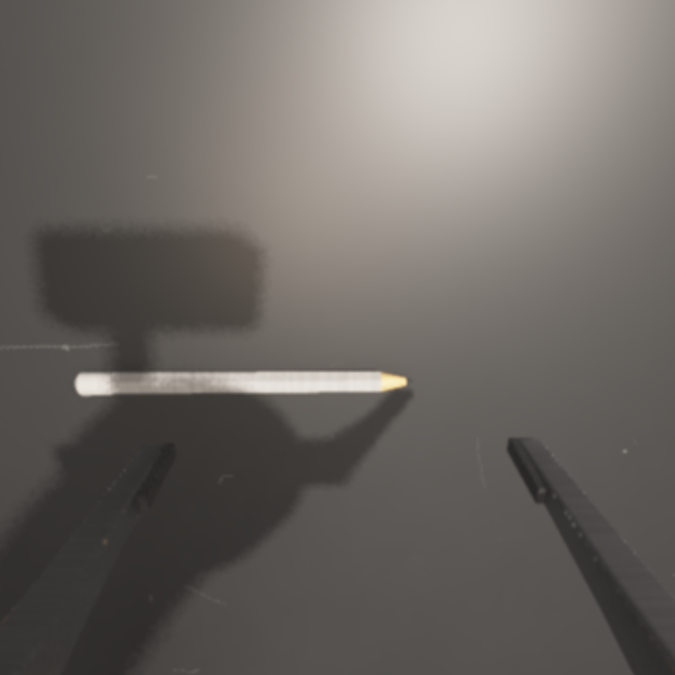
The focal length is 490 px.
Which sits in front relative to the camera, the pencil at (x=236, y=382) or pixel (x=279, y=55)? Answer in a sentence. Pixel (x=279, y=55) is closer to the camera.
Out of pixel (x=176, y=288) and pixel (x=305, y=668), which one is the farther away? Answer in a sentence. The farther one is pixel (x=305, y=668).
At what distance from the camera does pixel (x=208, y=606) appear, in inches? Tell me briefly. About 9.4 inches from the camera.
